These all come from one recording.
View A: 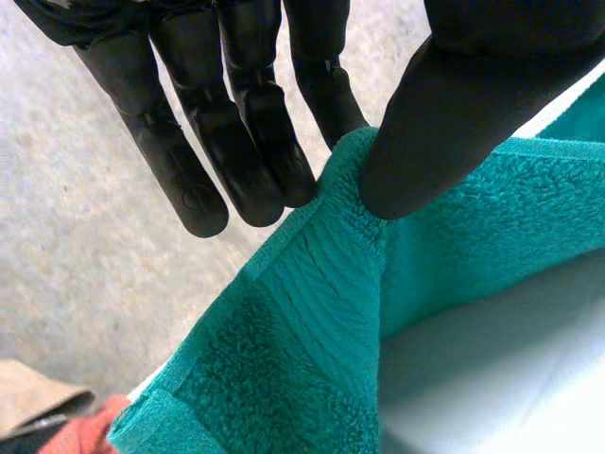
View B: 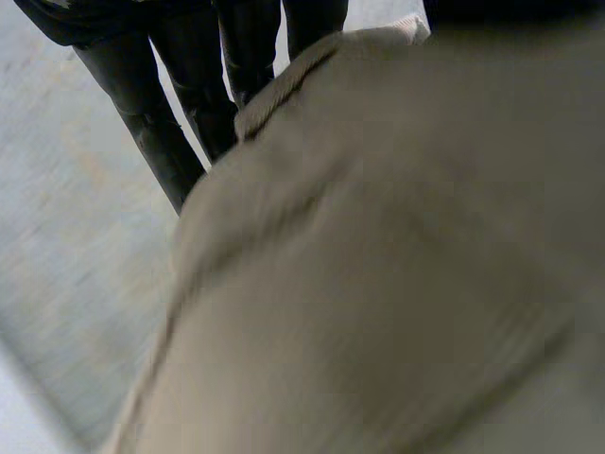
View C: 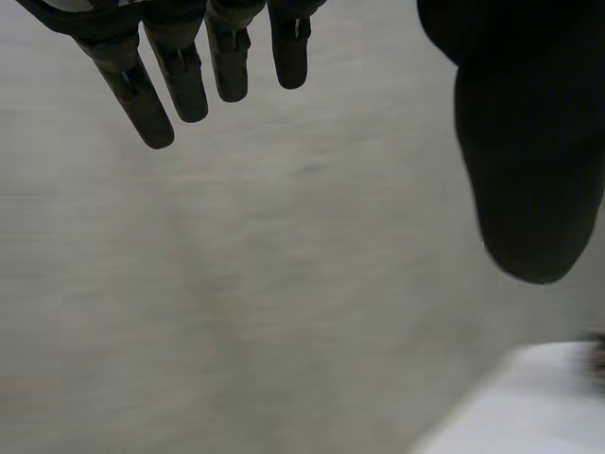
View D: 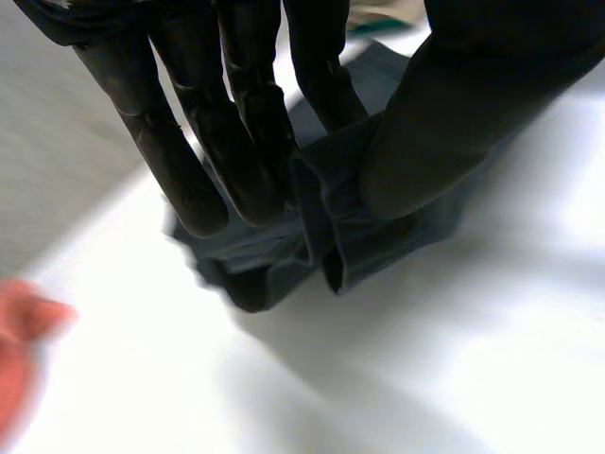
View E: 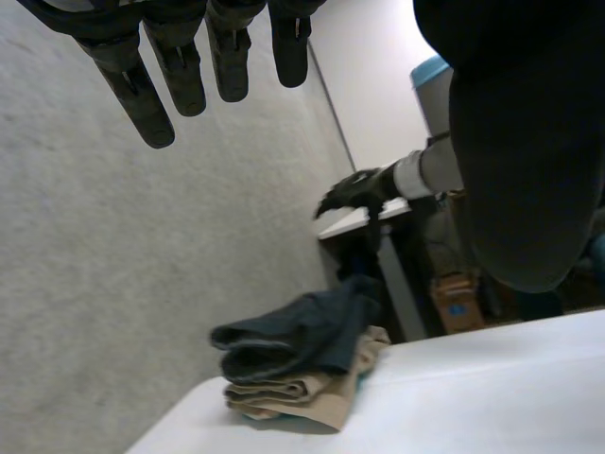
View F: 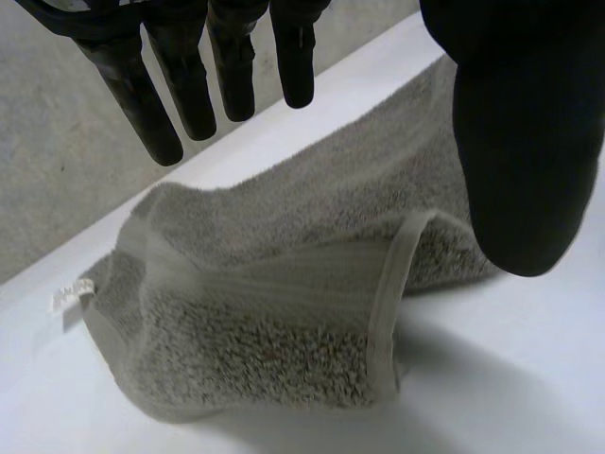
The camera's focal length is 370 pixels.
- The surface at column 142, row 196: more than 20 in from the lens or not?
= yes
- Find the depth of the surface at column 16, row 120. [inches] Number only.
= 21.9
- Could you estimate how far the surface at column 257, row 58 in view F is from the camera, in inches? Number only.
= 28.8
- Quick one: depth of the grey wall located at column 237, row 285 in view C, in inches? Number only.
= 24.5
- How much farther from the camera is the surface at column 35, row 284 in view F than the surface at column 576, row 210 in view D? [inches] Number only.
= 9.0
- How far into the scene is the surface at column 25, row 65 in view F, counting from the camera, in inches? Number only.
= 21.6
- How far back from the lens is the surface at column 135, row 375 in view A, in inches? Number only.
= 23.6
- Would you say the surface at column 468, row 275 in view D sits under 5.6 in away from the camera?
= no
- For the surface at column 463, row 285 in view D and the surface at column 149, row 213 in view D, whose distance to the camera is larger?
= surface at column 149, row 213 in view D
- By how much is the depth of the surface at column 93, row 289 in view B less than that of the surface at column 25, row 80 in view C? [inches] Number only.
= 3.7
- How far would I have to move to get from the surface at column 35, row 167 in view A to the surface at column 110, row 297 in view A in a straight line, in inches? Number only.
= 8.9
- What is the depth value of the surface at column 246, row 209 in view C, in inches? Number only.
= 26.3
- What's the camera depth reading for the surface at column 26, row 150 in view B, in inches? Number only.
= 20.0
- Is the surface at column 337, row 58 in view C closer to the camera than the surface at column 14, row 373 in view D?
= no
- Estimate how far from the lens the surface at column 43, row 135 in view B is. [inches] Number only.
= 20.2
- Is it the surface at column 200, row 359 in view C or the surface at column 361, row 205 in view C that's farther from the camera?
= surface at column 361, row 205 in view C
